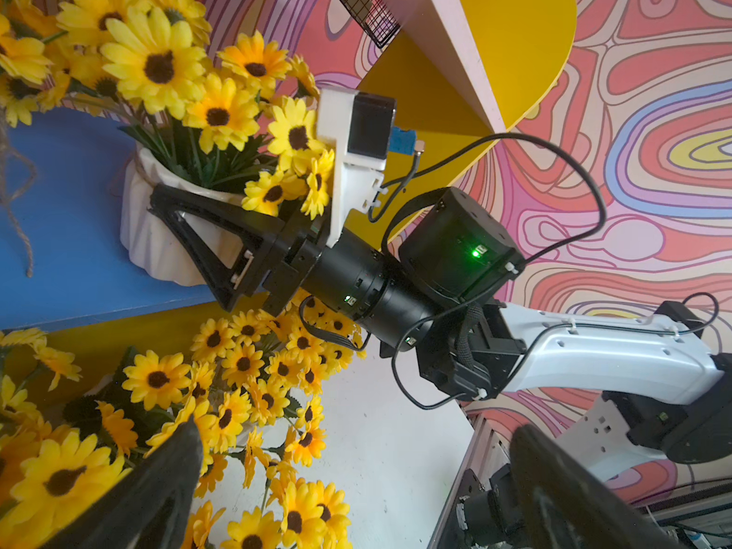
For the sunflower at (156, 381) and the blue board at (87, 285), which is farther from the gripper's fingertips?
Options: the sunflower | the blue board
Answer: the blue board
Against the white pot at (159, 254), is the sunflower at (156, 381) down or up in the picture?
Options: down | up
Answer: down
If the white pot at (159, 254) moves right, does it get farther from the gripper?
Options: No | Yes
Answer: No
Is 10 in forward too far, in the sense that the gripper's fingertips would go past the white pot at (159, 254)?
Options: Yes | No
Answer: Yes
